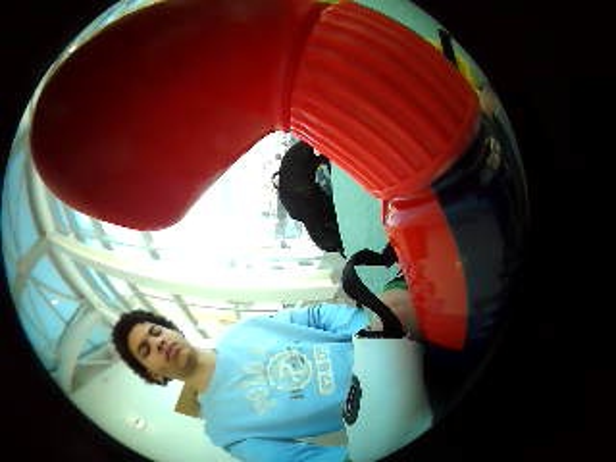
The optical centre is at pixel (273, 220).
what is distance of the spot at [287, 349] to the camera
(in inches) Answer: 13.3 in.
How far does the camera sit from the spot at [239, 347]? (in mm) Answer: 368 mm.
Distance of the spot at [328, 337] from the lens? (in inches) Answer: 13.7 in.
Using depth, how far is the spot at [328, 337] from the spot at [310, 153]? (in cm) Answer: 75.0 cm.
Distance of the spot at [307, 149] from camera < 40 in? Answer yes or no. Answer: Yes.
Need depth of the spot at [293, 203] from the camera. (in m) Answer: 0.732 m.
